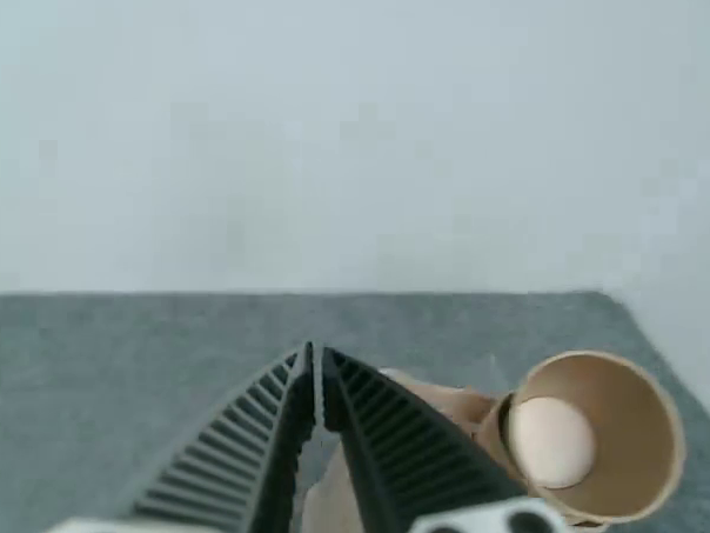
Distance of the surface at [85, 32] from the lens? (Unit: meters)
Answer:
0.348 m.
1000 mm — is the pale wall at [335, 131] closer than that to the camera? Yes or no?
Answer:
Yes.
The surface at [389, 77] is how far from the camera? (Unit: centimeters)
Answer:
44.4 cm.
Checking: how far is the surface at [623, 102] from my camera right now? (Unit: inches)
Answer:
21.4 in.
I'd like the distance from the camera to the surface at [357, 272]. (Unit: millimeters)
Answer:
599 mm.
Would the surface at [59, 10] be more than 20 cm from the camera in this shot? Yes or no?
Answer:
Yes.
